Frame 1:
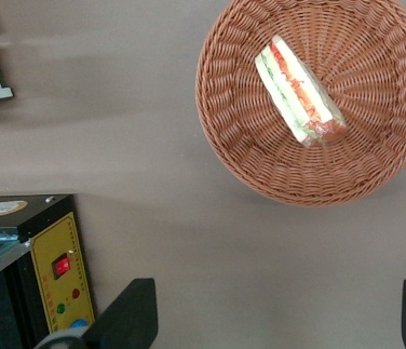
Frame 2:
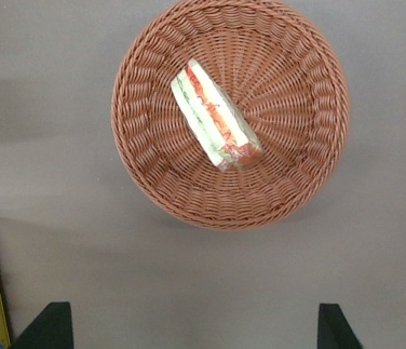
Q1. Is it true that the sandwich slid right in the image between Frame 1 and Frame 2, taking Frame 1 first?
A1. no

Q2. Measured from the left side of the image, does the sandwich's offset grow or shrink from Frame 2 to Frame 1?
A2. grow

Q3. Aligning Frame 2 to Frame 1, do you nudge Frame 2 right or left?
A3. right

